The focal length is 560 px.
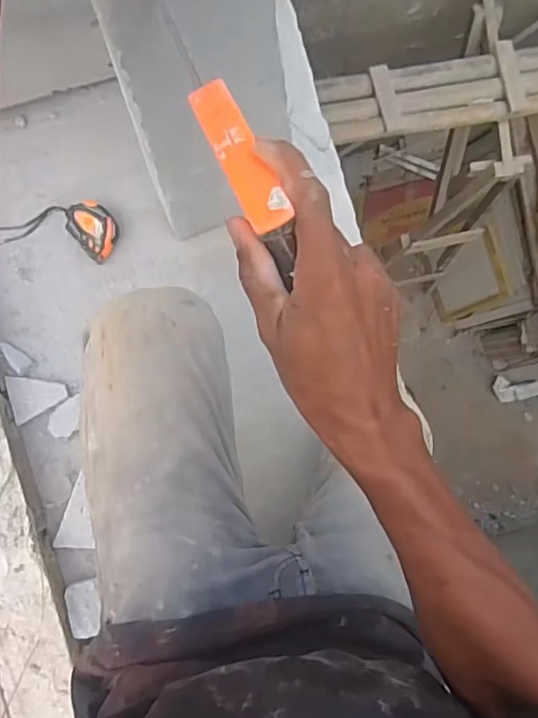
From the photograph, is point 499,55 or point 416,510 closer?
point 416,510

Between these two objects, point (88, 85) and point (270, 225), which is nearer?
point (270, 225)

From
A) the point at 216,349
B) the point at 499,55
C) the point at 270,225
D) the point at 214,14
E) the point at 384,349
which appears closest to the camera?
the point at 270,225

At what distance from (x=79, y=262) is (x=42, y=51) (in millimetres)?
259

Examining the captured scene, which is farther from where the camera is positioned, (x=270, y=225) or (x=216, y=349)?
(x=216, y=349)

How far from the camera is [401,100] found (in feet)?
7.088

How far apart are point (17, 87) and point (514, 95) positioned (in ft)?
6.474

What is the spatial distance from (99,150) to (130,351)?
450 millimetres

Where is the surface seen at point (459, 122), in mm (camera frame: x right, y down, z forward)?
(737, -880, 2281)

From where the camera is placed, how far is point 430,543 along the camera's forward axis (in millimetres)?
309

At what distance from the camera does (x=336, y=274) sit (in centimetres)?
28.7

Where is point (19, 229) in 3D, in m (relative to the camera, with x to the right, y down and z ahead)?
(-0.340, -0.167, 0.810)

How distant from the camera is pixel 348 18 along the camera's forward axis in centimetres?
249.7

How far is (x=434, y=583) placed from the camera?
31.3 centimetres

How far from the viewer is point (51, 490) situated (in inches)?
30.44

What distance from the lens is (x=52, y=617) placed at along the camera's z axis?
70.1 cm

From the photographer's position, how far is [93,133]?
2.710 ft

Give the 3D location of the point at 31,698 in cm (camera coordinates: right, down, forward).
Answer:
(-30.8, 44.4, 68.3)

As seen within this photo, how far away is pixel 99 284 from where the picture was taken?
0.814 meters

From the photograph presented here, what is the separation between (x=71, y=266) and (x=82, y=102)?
21.9 cm

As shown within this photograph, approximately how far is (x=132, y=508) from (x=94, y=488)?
44 millimetres

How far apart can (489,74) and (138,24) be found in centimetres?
213.3

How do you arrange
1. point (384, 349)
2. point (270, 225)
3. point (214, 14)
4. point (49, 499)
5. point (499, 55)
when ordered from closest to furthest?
point (270, 225) < point (384, 349) < point (214, 14) < point (49, 499) < point (499, 55)
